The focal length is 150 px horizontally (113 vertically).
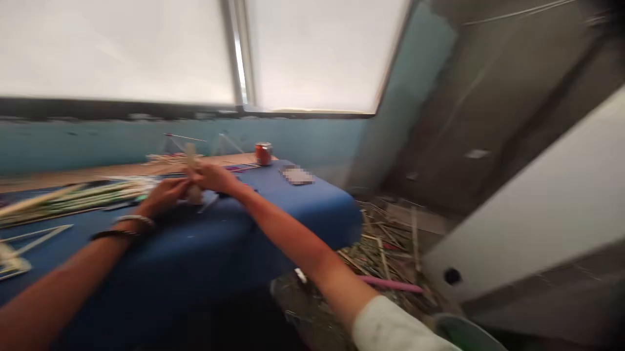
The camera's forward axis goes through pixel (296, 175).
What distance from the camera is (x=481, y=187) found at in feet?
4.632

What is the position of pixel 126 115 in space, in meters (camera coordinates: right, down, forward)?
(-0.648, -0.306, 0.590)

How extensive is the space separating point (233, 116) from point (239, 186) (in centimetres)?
57.3

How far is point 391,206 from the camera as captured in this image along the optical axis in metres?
1.483

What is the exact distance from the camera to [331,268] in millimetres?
222

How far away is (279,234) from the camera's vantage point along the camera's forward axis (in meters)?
0.277

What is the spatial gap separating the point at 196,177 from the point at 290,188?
8.95 inches

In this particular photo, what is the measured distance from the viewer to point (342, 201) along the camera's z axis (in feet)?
1.265

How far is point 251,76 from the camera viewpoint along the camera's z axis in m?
0.662

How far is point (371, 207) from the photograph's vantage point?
1.295 meters

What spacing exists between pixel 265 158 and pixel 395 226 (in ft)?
4.469

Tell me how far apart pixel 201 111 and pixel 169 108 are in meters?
0.111

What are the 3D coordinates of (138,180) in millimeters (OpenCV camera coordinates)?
(-428, 16, 419)

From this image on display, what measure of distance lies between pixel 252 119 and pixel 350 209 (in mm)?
710

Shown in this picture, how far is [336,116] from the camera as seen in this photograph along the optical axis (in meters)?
1.030

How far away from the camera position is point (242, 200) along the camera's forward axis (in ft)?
1.019

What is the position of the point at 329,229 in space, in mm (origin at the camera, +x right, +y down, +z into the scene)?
(76, 166, 359)
